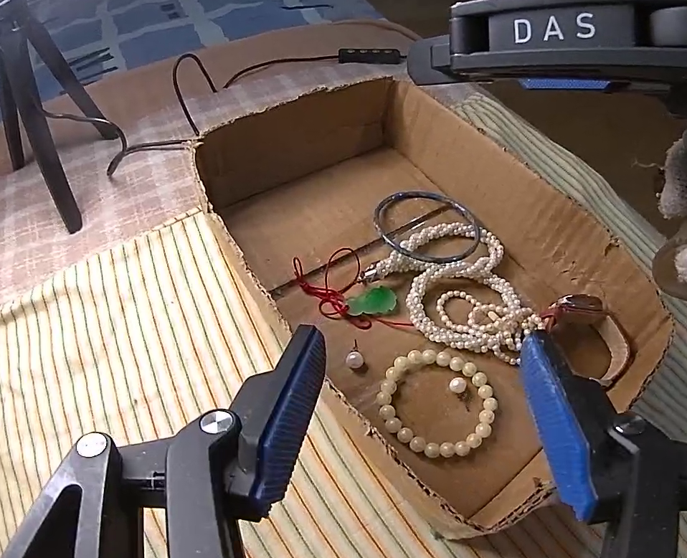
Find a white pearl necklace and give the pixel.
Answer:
(467, 299)

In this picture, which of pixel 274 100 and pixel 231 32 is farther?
pixel 231 32

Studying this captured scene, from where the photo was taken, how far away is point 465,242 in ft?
0.93

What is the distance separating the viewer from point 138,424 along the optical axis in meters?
0.21

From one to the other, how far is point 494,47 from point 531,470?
187 millimetres

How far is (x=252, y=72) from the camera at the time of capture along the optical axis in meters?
0.41

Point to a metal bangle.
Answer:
[429,227]

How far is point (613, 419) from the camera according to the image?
0.239 feet

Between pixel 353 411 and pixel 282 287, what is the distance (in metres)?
0.11

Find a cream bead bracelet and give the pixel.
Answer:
(438, 404)

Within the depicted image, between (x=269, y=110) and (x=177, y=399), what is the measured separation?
0.590 ft

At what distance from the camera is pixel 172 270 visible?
0.870 ft

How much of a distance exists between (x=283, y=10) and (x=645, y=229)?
0.56 metres

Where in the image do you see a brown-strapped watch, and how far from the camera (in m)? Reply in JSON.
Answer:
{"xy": [582, 307], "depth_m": 0.222}

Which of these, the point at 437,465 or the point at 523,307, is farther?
the point at 523,307

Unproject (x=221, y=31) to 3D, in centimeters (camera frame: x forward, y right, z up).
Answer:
(50.8, -17.6, 31.9)

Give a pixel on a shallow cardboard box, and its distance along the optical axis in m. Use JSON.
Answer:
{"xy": [589, 231], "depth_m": 0.227}

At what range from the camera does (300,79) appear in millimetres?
403

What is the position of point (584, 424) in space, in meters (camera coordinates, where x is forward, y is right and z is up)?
(0.073, 0.045, -0.030)

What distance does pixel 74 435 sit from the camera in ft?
0.65

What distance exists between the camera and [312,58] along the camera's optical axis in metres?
0.44

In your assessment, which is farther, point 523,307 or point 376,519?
point 523,307
